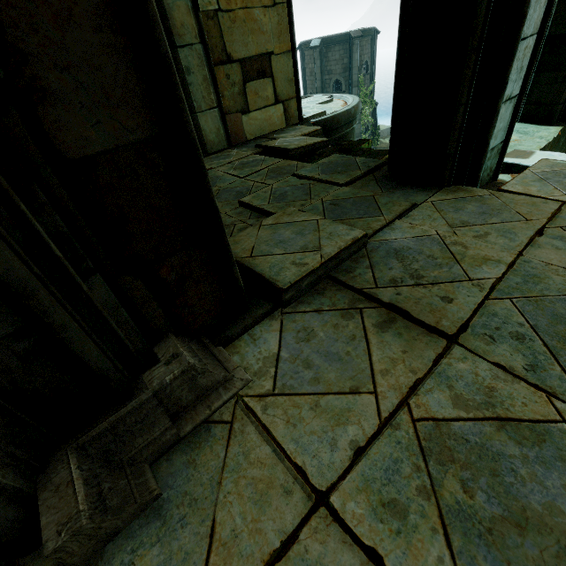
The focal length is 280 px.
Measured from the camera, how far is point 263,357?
1.46 meters

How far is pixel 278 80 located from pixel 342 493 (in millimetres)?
6537

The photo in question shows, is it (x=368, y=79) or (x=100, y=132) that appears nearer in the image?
(x=100, y=132)

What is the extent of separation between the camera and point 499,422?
1.05 metres

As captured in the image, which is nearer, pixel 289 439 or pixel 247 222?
pixel 289 439

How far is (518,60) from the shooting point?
7.02 feet

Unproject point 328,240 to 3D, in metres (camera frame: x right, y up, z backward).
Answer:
(0.31, 0.29, -1.94)

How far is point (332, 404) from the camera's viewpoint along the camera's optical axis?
1214 millimetres

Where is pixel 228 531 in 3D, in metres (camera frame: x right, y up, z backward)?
(-0.18, -0.83, -0.95)

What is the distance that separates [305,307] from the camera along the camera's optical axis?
1.69 m

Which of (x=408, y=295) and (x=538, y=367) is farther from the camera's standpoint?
(x=408, y=295)

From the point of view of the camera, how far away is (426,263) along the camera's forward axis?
5.91 ft

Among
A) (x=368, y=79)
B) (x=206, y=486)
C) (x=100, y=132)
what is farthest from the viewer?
(x=368, y=79)

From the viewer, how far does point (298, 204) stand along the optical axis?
275cm

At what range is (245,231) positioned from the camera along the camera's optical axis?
224 centimetres

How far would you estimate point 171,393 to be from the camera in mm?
1236

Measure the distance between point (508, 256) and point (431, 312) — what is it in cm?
72

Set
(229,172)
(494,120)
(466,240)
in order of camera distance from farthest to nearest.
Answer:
1. (229,172)
2. (494,120)
3. (466,240)

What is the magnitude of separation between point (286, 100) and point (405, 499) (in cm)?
663

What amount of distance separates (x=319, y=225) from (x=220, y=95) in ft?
13.6

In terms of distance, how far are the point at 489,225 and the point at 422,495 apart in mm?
1900

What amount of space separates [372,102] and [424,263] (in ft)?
106

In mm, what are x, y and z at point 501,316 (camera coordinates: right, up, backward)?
(1111, -168, -1437)
